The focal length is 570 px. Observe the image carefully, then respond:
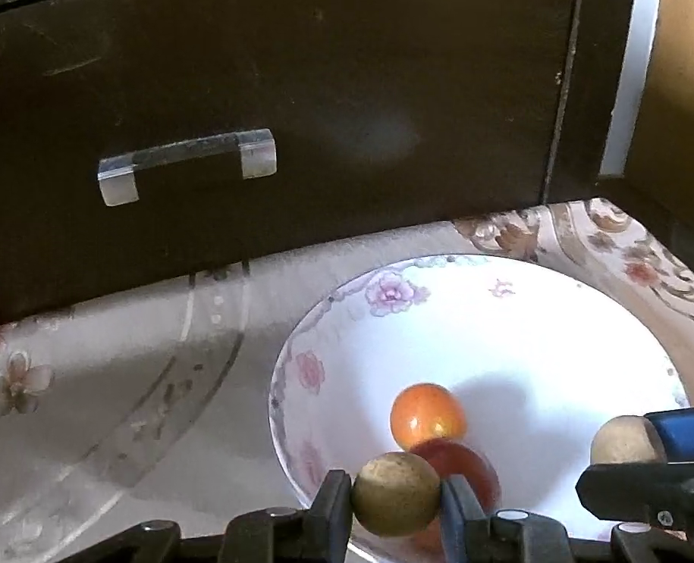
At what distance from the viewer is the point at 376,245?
31.7cm

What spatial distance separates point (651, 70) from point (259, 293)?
2.481 ft

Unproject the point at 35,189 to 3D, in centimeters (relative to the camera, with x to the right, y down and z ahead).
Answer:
(-15.2, -4.9, 24.4)

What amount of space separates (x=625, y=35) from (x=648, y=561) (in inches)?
12.50

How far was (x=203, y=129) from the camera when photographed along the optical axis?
260 millimetres

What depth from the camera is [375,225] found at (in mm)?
319

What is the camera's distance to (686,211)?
2.383 ft

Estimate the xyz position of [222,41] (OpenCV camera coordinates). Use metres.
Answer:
(-0.058, -0.111, 0.239)

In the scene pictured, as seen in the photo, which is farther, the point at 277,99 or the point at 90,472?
the point at 277,99

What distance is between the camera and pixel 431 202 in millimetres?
323

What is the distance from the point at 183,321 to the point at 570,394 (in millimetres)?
192

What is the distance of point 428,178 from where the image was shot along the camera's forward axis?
0.314 metres

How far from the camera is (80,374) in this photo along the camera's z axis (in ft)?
0.839

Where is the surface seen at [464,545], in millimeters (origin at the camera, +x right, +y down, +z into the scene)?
(22, 51, 99)

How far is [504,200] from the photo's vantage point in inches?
13.32

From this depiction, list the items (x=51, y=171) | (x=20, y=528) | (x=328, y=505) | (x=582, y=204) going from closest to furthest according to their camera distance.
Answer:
(x=328, y=505)
(x=20, y=528)
(x=51, y=171)
(x=582, y=204)

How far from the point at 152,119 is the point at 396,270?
0.454 feet

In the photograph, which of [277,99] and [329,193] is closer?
[277,99]

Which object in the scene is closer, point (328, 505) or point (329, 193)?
point (328, 505)

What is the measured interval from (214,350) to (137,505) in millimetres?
88

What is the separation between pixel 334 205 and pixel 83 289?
0.143 m

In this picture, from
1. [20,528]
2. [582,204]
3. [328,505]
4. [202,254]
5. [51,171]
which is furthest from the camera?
[582,204]

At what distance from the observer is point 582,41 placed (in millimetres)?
286
